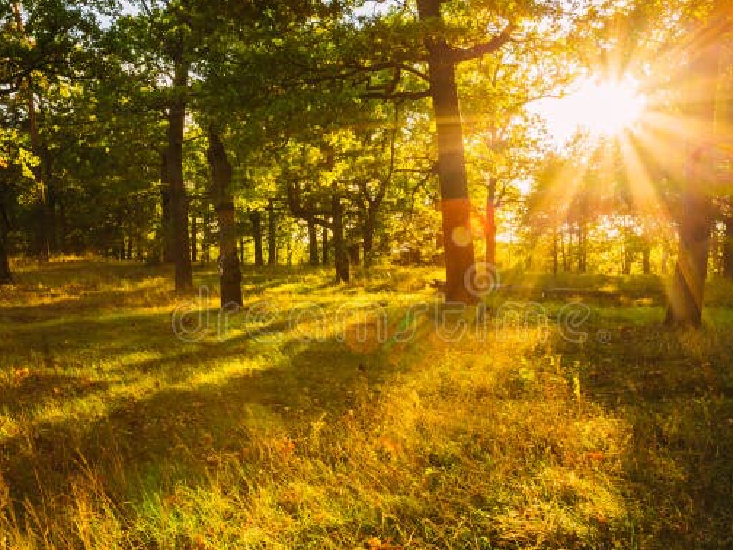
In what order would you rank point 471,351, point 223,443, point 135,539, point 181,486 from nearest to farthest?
point 135,539, point 181,486, point 223,443, point 471,351

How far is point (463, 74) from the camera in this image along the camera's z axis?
51.4ft

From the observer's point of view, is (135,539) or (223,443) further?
(223,443)

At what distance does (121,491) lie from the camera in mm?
4442

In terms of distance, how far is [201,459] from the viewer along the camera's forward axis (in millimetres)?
5096

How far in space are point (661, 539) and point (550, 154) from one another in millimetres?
29811

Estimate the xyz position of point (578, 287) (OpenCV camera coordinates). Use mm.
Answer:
(8990, 556, 20654)

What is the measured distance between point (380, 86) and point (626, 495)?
10.8m

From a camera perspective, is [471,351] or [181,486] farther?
[471,351]

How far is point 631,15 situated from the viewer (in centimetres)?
915

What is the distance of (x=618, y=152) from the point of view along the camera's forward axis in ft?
80.7

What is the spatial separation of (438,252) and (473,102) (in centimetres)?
2570

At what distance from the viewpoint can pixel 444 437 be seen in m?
5.16

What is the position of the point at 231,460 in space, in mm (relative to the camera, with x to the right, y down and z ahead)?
(-1319, 1845, 4920)

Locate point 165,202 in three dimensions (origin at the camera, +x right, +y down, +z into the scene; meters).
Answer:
(-13.20, -4.66, 34.01)

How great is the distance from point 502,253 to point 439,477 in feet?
175

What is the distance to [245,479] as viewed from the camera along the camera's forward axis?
443 centimetres

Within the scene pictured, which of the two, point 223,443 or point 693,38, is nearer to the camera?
point 223,443

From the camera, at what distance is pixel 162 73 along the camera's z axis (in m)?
16.7

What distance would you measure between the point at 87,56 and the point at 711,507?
19620 millimetres

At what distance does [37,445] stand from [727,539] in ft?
21.1

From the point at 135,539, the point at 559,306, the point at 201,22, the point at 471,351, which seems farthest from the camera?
the point at 559,306

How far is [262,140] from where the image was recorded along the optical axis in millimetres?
11406
